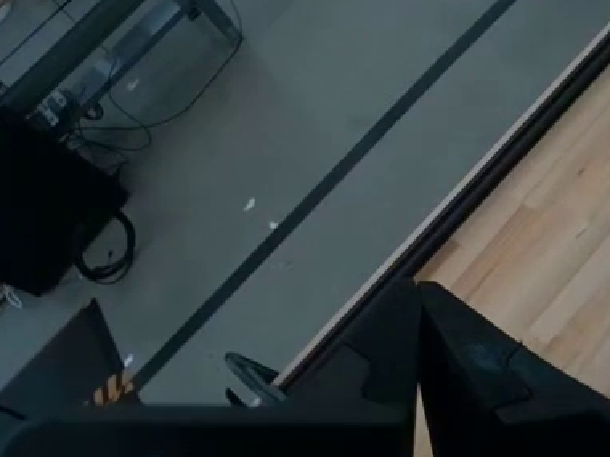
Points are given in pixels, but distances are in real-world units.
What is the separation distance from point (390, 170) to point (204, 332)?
0.864 m

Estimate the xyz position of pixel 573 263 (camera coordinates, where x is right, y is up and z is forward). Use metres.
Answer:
(0.260, -0.035, 0.475)

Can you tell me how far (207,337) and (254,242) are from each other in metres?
0.372

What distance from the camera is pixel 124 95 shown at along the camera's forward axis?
307.5cm

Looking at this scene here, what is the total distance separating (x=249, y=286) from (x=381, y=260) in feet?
1.670

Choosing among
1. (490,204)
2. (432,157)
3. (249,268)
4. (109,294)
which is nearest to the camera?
(490,204)

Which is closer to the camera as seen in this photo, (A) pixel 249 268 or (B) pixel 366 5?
(A) pixel 249 268

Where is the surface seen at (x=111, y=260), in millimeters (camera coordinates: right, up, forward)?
(-824, -137, 2373)

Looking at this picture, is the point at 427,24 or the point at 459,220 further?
the point at 427,24

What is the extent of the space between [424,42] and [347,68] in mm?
346

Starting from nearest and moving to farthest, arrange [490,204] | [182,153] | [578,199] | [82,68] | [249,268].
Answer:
[578,199] → [490,204] → [249,268] → [182,153] → [82,68]

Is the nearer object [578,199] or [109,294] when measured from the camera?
[578,199]

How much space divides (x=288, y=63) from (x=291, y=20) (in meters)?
0.320

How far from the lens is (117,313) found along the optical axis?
7.188 ft

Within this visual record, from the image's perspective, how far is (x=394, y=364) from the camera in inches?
2.70

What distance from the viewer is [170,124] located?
105.96 inches

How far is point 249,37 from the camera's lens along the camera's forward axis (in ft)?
8.865

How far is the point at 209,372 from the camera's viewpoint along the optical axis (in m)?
1.784

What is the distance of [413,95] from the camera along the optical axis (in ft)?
6.253

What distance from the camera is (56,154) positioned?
2.327 meters

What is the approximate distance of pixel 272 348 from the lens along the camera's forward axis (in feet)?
5.548

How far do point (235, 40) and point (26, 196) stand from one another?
123.6 centimetres

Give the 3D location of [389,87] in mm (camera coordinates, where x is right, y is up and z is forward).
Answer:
(330, 550, 1991)
